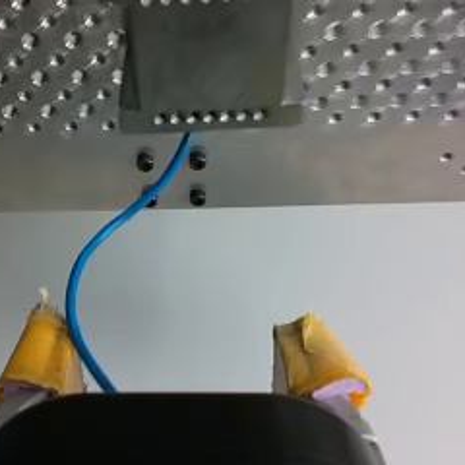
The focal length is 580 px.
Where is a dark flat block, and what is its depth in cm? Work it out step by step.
Pixel: (206, 62)
Endpoints: (124, 68), (285, 62)
Apparent size = sqrt((285 - 124)**2 + (68 - 62)**2) = 161 px
Actual size ~ 7.8 cm
Distance = focal length * actual size / apparent size = 580 * 7.8 / 161 = 28.1 cm
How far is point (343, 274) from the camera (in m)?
0.731
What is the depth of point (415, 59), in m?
0.281
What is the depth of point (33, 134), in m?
0.320
